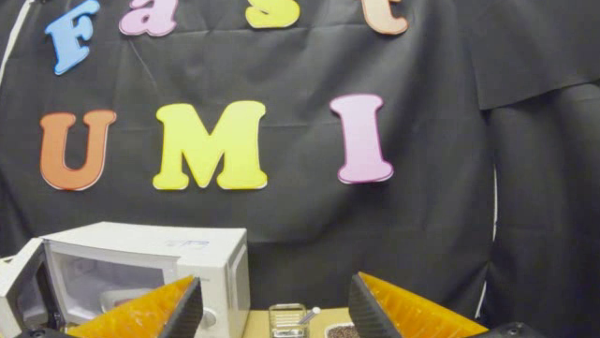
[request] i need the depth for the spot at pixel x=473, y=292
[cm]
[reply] The camera is 77.7 centimetres from the spot at pixel x=473, y=292.
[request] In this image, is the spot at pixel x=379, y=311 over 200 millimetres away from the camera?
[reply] No.
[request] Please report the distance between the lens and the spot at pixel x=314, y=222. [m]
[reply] The camera is 0.813 metres from the spot at pixel x=314, y=222.
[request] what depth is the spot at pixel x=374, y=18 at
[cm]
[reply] It's about 87.3 centimetres away.
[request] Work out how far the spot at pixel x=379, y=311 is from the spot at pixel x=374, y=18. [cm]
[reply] My estimate is 101.9 centimetres.
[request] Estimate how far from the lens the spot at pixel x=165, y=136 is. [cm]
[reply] 82.7 centimetres, roughly.
